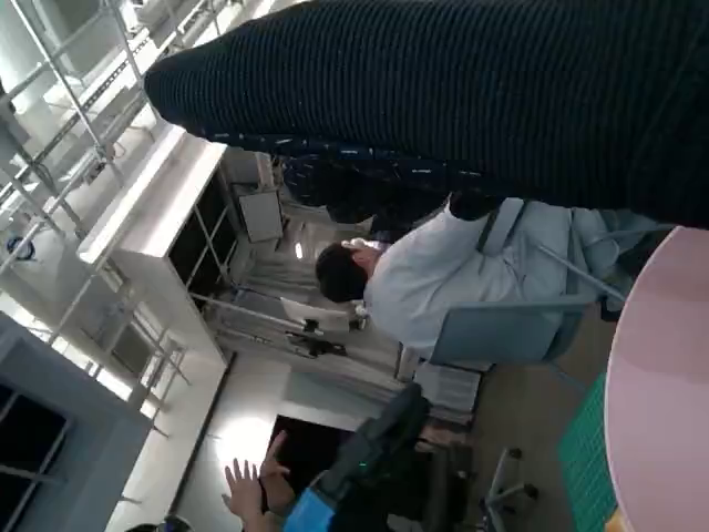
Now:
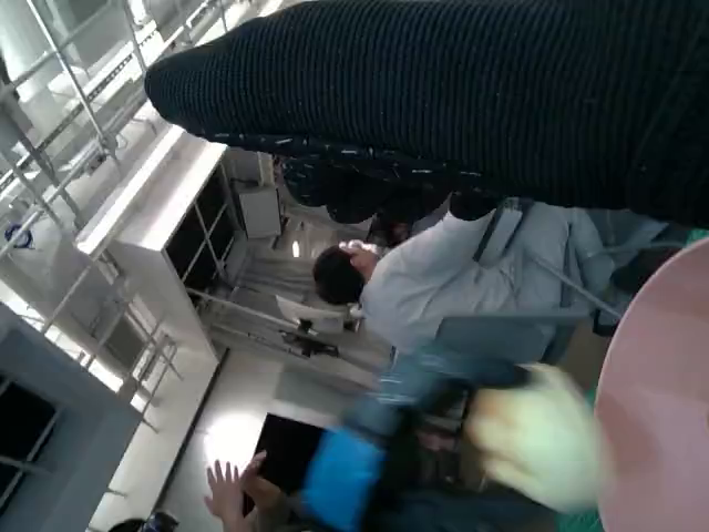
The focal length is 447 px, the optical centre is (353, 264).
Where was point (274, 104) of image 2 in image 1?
moved
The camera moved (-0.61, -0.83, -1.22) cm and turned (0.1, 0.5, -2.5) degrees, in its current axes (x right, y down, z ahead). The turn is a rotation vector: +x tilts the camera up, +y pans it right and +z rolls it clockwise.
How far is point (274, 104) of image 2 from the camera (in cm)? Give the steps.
In image 1: it moved, so can't triangulate
Depth ≈ 9.7 cm
